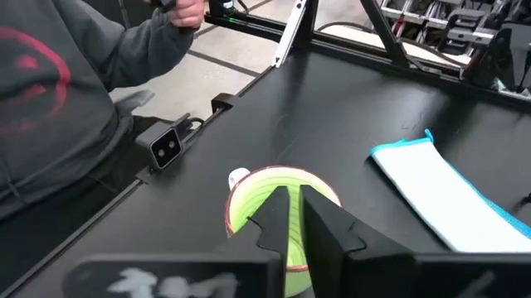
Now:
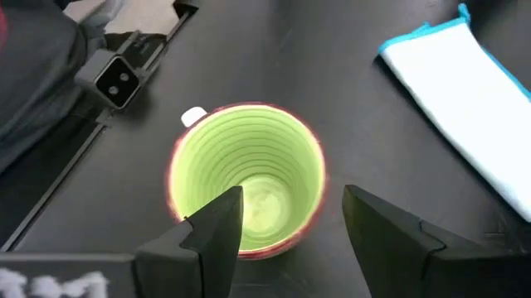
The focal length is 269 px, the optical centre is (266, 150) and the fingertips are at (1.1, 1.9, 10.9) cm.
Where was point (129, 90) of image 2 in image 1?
[171, 155]
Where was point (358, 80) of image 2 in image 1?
[353, 172]
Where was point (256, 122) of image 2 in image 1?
[288, 181]
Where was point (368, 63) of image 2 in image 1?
[362, 161]
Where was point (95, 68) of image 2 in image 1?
[154, 134]
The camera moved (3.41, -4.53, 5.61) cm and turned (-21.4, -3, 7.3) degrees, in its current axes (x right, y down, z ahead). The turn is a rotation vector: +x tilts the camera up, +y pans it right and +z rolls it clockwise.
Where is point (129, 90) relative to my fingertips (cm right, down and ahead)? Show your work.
In image 1: (171, 155)
Lens distortion: small
Corrected for the turn = (171, 155) rotated by (21.4, 3, -7.3) degrees = (177, 64)
Shift in x = 177 - 129 = 48 px
Pixels from centre = 177 - 266 = -89 px
Depth = (focal length · move right - pixels from centre · move ahead) / shift = (269 · 3.41 - (-89) · 5.61) / 48 = (917.29 - (-499.29)) / 48 = 1416.58 / 48 = 29.5 cm
Right of the camera ≈ -15.2 cm
Down from the camera ≈ -6.6 cm
From the fingertips = (right, down, depth) - fingertips = (-15.2, -6.6, 29.5) - (1.1, 1.9, 10.9) = (-16.3, -8.5, 18.6) cm
If I closed now, would that point be between the fingertips? no
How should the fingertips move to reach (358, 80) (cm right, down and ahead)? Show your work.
In image 1: (353, 172)
Lens distortion: small
Corrected for the turn = (353, 172) rotated by (21.4, 3, -7.3) degrees = (369, 56)
Shift in y = 56 - 80 = -24 px
Pixels from centre = 56 - 150 = -94 px
Depth = (focal length · move down - pixels from centre · move ahead) / shift = (269 · (-4.53) - (-94) · 5.61) / (-24) = (-1218.57 - (-527.34)) / (-24) = -691.23 / (-24) = 28.8 cm
Right of the camera = (x - centre x) · depth / focal length = (358 - 266) · 28.8 / 269 = 9.8 cm
Down from the camera = (y - centre y) · depth / focal length = (80 - 150) · 28.8 / 269 = -7.5 cm
From the fingertips = (right, down, depth) - fingertips = (9.8, -7.5, 28.8) - (1.1, 1.9, 10.9) = (8.7, -9.4, 17.9) cm
If I closed now, would that point be between the fingertips? no
